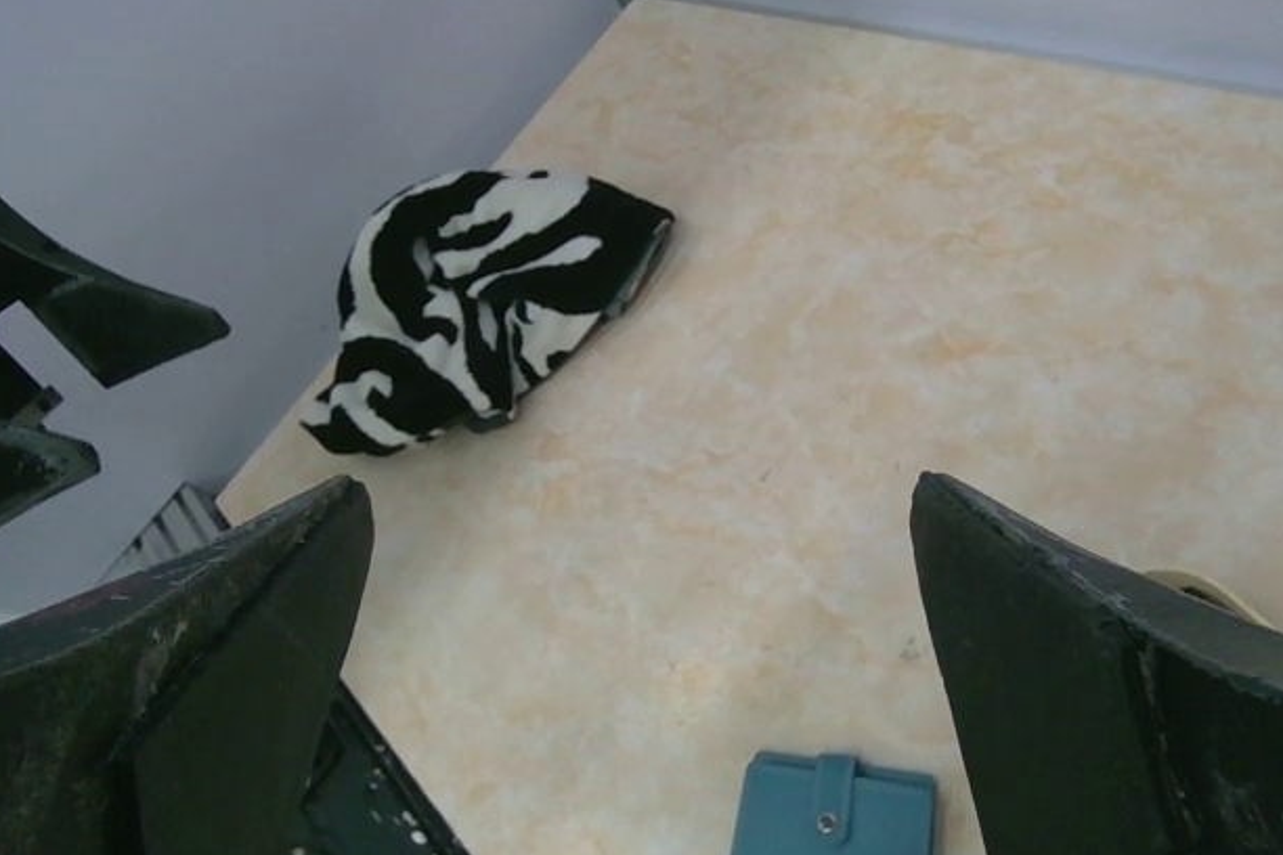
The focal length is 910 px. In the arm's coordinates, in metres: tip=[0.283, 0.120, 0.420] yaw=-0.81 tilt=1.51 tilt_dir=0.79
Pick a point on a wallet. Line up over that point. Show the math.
Wallet: pixel (829, 807)
Spot straight below the gripper: (1010, 842)
Gap right in the picture ≈ -0.086 m
Gap up in the picture ≈ 0.020 m
Picture right, in the arm's axes = (cos(yaw), sin(yaw)) = (cos(-0.81), sin(-0.81)) = (0.689, -0.724)
Picture up, in the arm's axes = (-sin(yaw), cos(yaw)) = (0.724, 0.689)
Move = gap right × picture right + gap up × picture up = -0.086 × (0.689, -0.724) + 0.020 × (0.724, 0.689) = (-0.045, 0.076) m
Goal = tip + move = (0.283, 0.120) + (-0.045, 0.076) = (0.238, 0.196) m
Length of the move = √((-0.045)² + 0.076²) = 0.088 m
Lined up already (within 0.02 m)? 0.088 ≥ 0.02, so no
